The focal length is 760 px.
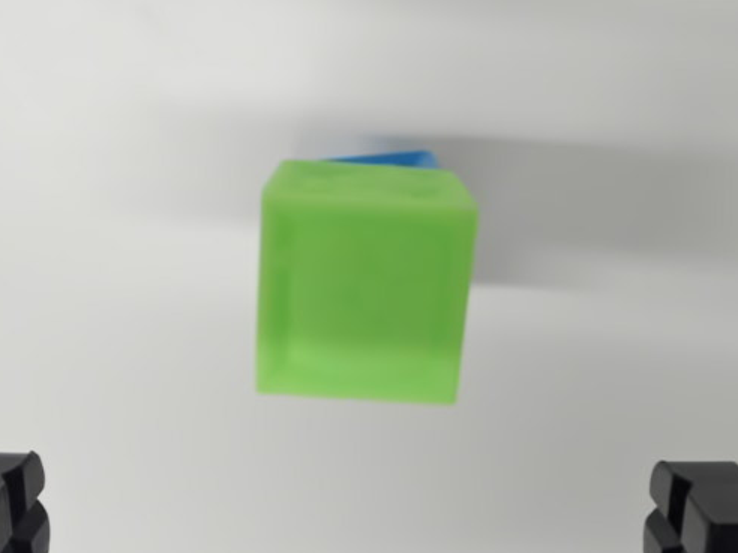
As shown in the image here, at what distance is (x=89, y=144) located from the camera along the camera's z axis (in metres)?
0.284

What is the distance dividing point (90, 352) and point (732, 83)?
0.266 metres

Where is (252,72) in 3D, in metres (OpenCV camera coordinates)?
(-0.042, -0.074, 0.276)

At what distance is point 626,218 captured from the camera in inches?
11.50

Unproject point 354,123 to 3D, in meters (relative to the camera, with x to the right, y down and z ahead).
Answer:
(-0.005, -0.057, 0.282)

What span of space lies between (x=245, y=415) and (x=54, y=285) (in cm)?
9.2

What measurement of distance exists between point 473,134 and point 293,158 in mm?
68

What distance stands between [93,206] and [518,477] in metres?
0.206

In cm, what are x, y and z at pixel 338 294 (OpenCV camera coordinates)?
(-0.8, 0.5, 19.0)

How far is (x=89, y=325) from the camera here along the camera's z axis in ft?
1.001

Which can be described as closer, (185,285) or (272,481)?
(185,285)

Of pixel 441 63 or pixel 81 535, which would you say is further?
pixel 81 535

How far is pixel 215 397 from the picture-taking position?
314mm

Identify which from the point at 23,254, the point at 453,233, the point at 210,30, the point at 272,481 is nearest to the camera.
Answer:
the point at 453,233

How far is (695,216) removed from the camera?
11.48 inches

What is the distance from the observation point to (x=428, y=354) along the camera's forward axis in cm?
19.6

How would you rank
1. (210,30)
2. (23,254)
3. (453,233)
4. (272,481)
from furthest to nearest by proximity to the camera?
(272,481) → (23,254) → (210,30) → (453,233)

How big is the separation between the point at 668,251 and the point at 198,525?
8.93 inches

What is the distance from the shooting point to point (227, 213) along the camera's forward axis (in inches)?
11.49

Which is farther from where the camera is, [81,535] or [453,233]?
[81,535]

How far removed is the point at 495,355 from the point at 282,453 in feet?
0.324

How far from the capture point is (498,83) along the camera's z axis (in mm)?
277

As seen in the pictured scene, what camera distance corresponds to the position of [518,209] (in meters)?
0.291
